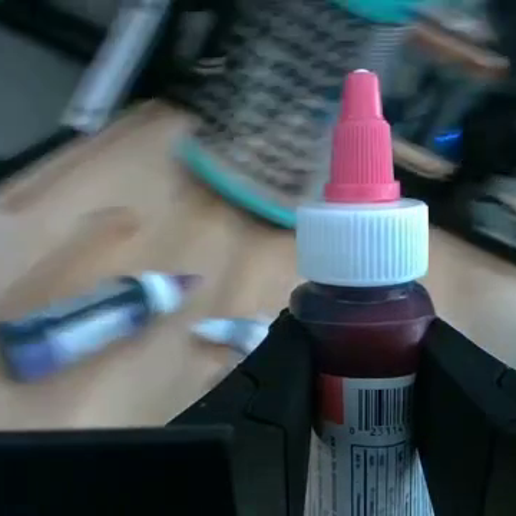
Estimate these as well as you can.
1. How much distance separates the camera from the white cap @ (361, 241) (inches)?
3.4 inches from the camera.
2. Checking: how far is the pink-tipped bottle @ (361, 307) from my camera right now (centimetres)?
Its depth is about 8.8 centimetres.
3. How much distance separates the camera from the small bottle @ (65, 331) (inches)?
The camera is 9.4 inches from the small bottle @ (65, 331).
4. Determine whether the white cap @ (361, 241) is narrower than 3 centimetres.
Yes.
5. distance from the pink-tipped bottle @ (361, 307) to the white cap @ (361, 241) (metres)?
roughly 0.013 metres
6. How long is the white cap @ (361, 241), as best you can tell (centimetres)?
It's 2.5 centimetres long.
